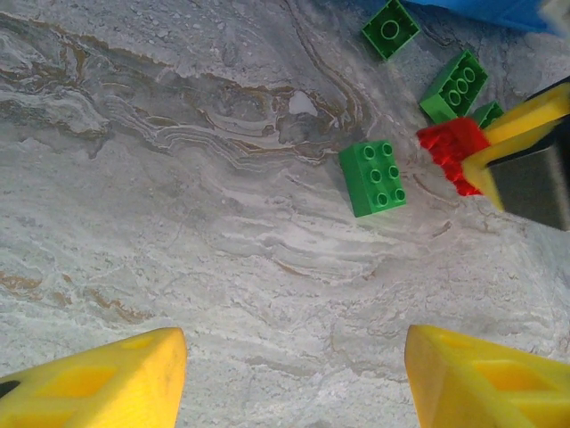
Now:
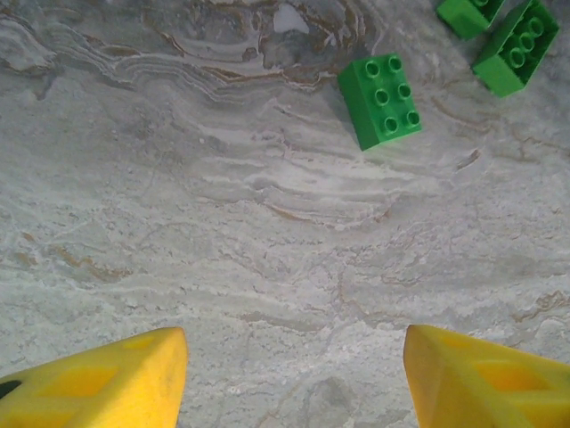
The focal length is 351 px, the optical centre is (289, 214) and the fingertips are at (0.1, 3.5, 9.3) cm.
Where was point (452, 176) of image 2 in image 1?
[429, 243]
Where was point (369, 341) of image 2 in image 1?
[354, 388]
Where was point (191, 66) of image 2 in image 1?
[219, 137]
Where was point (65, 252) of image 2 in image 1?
[97, 294]
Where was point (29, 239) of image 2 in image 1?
[68, 280]
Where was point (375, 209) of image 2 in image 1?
[364, 269]
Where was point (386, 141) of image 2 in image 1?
[377, 212]
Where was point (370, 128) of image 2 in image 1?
[364, 200]
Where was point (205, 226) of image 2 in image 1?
[220, 276]
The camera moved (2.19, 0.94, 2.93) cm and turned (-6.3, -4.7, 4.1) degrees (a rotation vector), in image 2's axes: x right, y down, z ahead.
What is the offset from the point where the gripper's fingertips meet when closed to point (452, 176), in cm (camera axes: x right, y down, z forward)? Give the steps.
Match in image 1: (429, 243)
Lens distortion: small
Corrected for the turn = (429, 243) rotated by (6.3, 4.7, -4.1) degrees = (464, 193)
Parallax in y = 193 − 176 = 17 px
Pixels from centre = 193 − 214 = -21 px
Depth = (focal length × move down − pixels from centre × move ahead) ÷ parallax = (351 × 0.94 − (-21) × 2.93) ÷ 17 = (329.94 − (-61.53)) ÷ 17 = 391.47 ÷ 17 = 23.0 cm
Right of the camera ≈ 10.9 cm
Down from the camera ≈ -2.5 cm
From the fingertips = (right, down, depth) − fingertips = (10.9, -2.5, 23.0) − (0.1, 3.5, 9.3) = (10.8, -6.0, 13.7) cm
Between the fingers? no
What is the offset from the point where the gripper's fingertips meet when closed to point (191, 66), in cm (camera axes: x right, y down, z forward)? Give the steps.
Match in image 1: (219, 137)
Lens distortion: small
Corrected for the turn = (219, 137) rotated by (6.3, 4.7, -4.1) degrees = (240, 101)
Parallax in x = 240 − 191 = 49 px
Pixels from centre = 240 − 289 = -49 px
Depth = (focal length × move right − pixels from centre × move ahead) ÷ parallax = (351 × 2.19 − (-49) × 2.93) ÷ 49 = (768.69 − (-143.57)) ÷ 49 = 912.26 ÷ 49 = 18.6 cm
Right of the camera = (x − centre x) × depth ÷ focal length = (191 − 289) × 18.6 ÷ 351 = -5.2 cm
Down from the camera = (y − centre y) × depth ÷ focal length = (66 − 214) × 18.6 ÷ 351 = -7.8 cm
From the fingertips = (right, down, depth) − fingertips = (-5.2, -7.8, 18.6) − (0.1, 3.5, 9.3) = (-5.3, -11.3, 9.3) cm
Between the fingers? no
